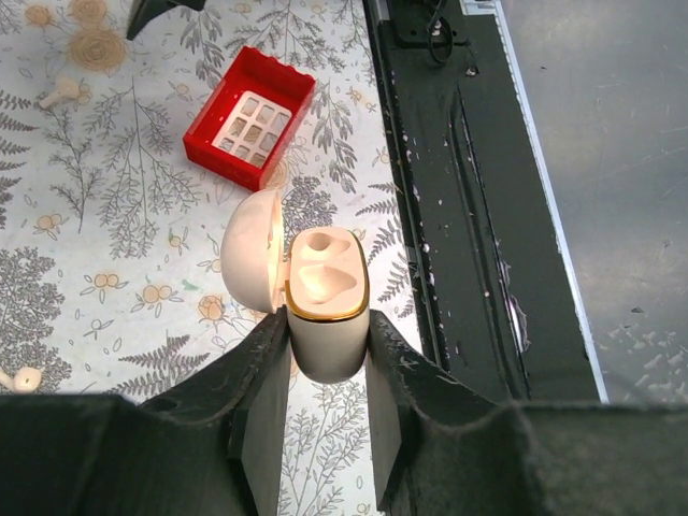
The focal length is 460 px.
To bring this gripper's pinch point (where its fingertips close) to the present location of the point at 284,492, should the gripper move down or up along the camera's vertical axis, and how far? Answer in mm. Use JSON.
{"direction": "down", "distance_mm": 139}

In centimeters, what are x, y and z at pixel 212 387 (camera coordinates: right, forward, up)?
(-2.4, 8.2, -2.3)

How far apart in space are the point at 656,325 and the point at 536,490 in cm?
44.5

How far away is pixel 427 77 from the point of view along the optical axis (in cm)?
42.4

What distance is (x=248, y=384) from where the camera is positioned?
0.09 m

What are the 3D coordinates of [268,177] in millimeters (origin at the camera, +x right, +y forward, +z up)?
(-59, 359, 62)

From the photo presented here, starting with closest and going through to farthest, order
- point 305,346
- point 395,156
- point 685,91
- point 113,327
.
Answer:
1. point 305,346
2. point 113,327
3. point 395,156
4. point 685,91

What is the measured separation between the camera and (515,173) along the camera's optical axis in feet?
1.35

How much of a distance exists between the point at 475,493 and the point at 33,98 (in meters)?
0.43

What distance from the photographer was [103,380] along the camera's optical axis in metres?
0.31

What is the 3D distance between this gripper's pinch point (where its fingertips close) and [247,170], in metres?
0.21

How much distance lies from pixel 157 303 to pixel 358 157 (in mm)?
198

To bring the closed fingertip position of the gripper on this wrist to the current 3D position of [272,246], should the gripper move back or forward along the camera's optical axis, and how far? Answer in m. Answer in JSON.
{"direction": "back", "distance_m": 0.025}

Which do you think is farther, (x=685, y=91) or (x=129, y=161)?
(x=685, y=91)

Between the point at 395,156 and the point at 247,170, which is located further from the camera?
the point at 395,156

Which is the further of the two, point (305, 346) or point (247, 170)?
point (247, 170)

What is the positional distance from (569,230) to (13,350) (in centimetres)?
44.0

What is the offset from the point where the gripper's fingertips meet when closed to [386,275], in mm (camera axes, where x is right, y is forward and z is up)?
(39, 218, 6)

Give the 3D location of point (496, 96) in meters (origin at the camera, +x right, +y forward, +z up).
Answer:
(0.141, 0.431, 0.150)

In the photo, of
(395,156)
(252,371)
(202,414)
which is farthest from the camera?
(395,156)

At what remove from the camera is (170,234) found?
345 mm

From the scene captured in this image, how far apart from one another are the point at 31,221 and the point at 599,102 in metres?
0.51

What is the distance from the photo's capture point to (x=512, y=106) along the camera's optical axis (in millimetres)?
430

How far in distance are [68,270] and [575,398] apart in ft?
1.29

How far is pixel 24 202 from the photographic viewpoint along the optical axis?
332 mm

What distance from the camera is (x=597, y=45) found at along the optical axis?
47.3 centimetres

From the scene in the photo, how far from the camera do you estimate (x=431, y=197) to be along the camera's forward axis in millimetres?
392
